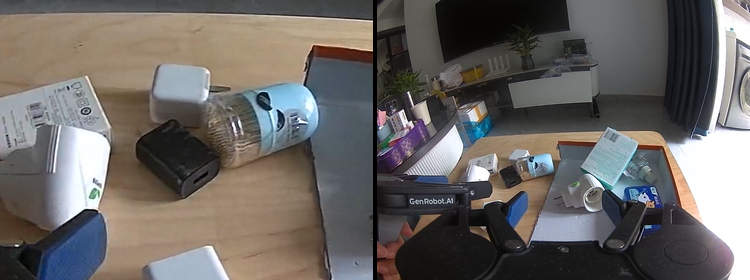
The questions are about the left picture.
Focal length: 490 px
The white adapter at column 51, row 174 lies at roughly 23.1cm from the camera.
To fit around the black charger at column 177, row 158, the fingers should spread 4.8cm.
